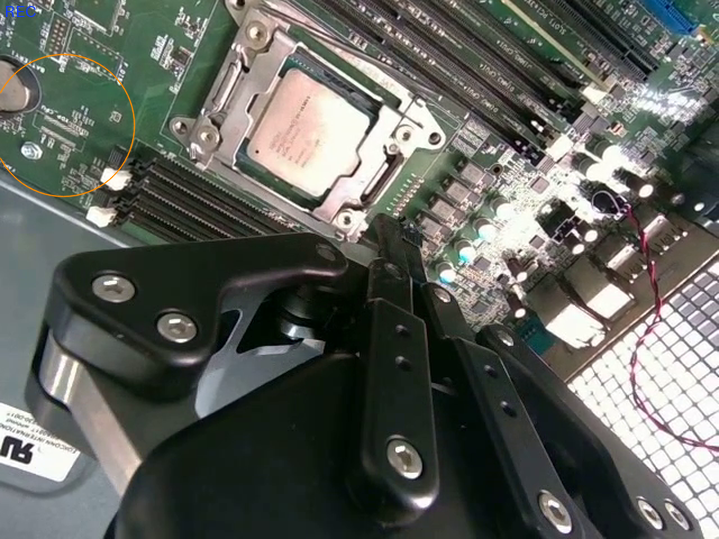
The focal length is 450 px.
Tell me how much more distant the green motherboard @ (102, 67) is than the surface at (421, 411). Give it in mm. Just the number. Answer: 106
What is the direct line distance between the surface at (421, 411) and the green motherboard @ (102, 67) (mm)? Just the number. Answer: 188
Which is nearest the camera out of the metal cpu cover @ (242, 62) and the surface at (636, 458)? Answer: surface at (636, 458)
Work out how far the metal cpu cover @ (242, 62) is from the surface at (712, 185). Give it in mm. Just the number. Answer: 205
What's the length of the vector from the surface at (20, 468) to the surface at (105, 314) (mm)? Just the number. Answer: 92
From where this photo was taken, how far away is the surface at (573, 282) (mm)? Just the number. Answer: 215
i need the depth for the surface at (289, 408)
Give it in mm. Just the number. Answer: 72
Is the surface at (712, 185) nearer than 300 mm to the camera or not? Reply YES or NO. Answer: YES
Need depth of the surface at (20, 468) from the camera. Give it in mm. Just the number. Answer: 123
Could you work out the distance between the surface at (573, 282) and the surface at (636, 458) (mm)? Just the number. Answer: 139
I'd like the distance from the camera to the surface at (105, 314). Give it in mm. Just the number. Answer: 68
